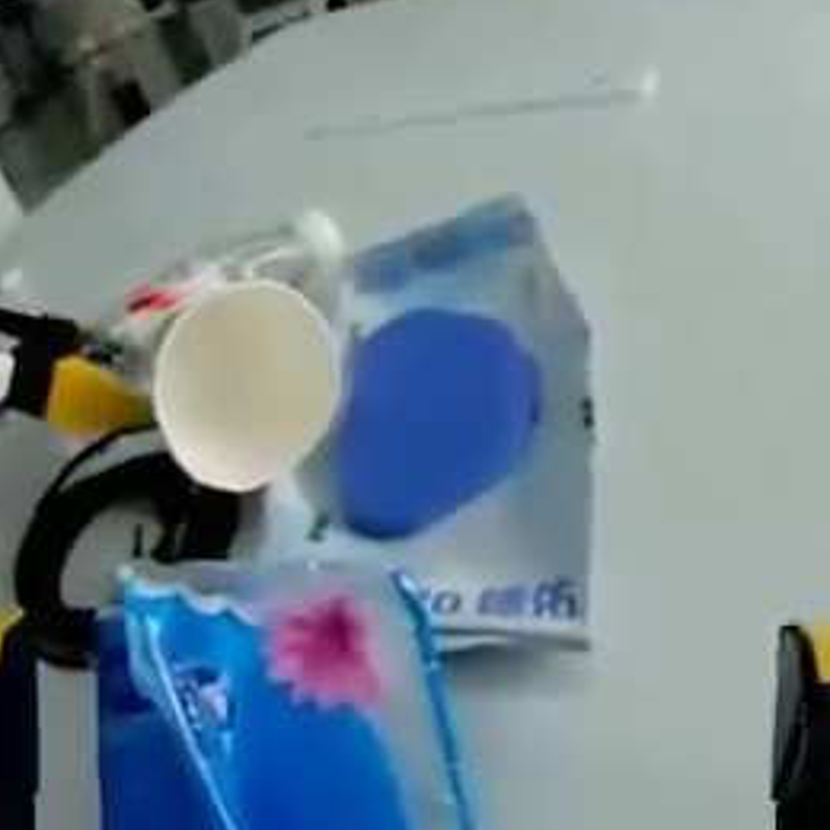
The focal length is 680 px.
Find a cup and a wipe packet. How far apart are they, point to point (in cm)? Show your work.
Cup: pixel (250, 378), depth ≈ 23.6 cm
Wipe packet: pixel (458, 410), depth ≈ 24.9 cm
Gap in the image plane ≈ 7.6 cm
Depth gap = 24.9 - 23.6 = 1.3 cm
Straight-line distance = sqrt(gap in the image plane^2 + depth gap^2) = sqrt(7.6^2 + 1.3^2) = 7.7 cm
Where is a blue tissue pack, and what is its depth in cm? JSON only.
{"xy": [292, 815], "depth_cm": 12.7}
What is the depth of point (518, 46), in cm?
61.8
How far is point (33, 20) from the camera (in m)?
4.260
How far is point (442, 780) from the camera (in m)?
0.135
